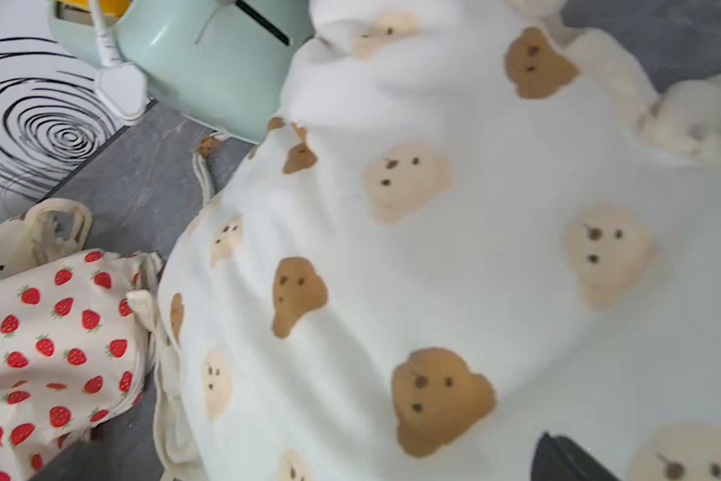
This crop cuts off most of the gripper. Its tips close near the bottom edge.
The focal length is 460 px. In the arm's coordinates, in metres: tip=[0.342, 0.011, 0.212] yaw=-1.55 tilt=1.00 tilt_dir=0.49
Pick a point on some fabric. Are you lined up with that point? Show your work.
Fabric: at (461, 275)
Where the gripper would land if lowered straight down: (459, 438)
Error right in the image ≈ 0.006 m
Error up in the image ≈ 0.054 m
Image right, in the arm's axes = (cos(yaw), sin(yaw)) = (cos(-1.55), sin(-1.55)) = (0.021, -1.000)
Image up, in the arm's axes = (-sin(yaw), cos(yaw)) = (1.000, 0.021)
Move = error right × image right + error up × image up = 0.006 × (0.021, -1.000) + 0.054 × (1.000, 0.021) = (0.054, -0.005) m
New position = tip + move = (0.342, 0.011) + (0.054, -0.005) = (0.396, 0.006) m
Distance to move = √(0.054² + (-0.005)²) = 0.054 m
Lined up (within 0.02 m)? 0.054 ≥ 0.02, so no
